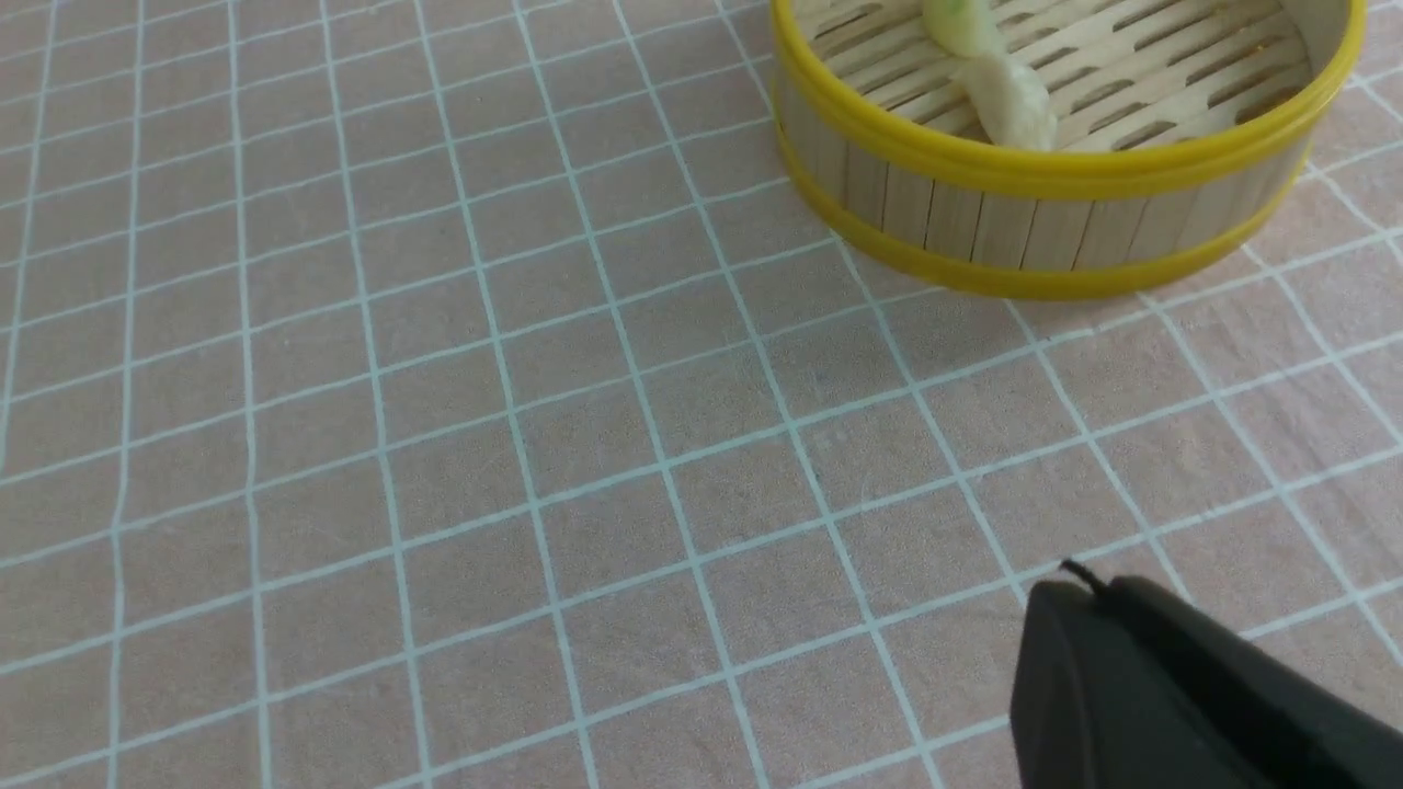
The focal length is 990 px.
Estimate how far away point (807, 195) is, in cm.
41.4
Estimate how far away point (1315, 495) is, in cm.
32.9
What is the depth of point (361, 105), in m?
0.47
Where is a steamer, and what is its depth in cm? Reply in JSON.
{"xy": [1052, 208], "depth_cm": 34.2}
